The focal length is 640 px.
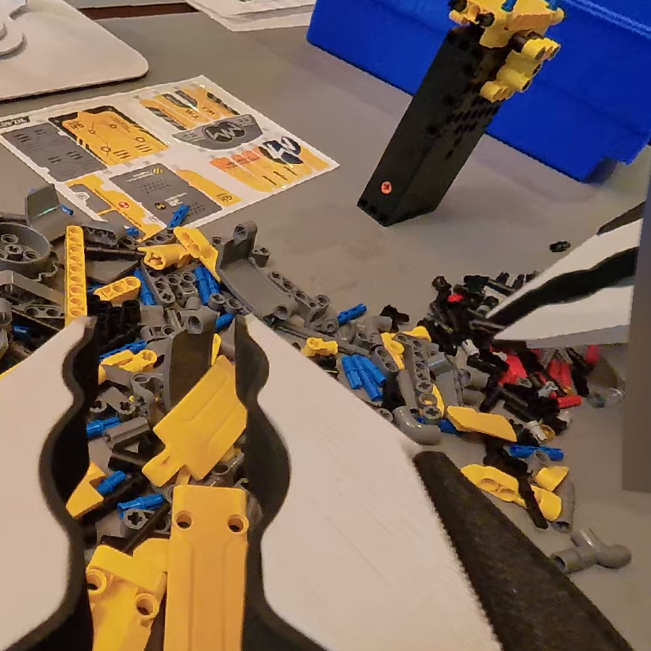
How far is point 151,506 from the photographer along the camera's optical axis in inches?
7.80

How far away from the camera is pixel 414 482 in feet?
0.305

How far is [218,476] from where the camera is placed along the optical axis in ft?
0.691

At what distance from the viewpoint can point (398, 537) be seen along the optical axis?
0.083 meters

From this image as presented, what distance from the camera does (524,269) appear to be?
17.24 inches

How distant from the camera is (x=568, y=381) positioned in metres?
0.357

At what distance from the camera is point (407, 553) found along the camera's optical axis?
8.1 cm

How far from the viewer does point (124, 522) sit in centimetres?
18.7

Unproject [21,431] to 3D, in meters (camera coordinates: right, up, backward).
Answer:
(-0.047, -0.017, -0.089)

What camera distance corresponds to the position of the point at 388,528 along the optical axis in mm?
84

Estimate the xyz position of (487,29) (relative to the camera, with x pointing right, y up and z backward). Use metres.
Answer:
(0.069, 0.136, -0.350)

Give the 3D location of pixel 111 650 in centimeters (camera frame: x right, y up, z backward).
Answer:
(-5.6, -8.7, -15.2)
